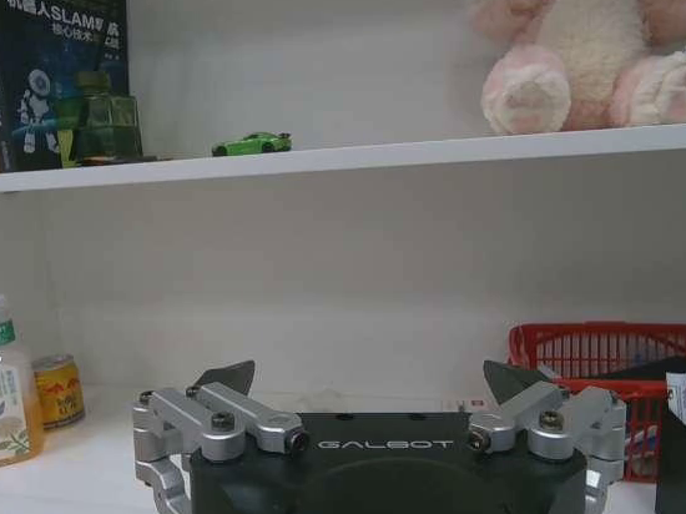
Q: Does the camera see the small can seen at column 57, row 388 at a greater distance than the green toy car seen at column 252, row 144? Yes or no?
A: yes
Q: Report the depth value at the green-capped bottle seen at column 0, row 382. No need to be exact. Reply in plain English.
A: The green-capped bottle seen at column 0, row 382 has a depth from the camera of 58cm.
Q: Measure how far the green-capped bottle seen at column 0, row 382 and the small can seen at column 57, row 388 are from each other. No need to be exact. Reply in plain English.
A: The 3D distance between the green-capped bottle seen at column 0, row 382 and the small can seen at column 57, row 388 comes to 9cm.
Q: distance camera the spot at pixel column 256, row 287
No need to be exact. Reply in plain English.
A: The spot at pixel column 256, row 287 appears at a camera distance of 72cm.
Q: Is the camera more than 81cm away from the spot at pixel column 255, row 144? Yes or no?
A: no
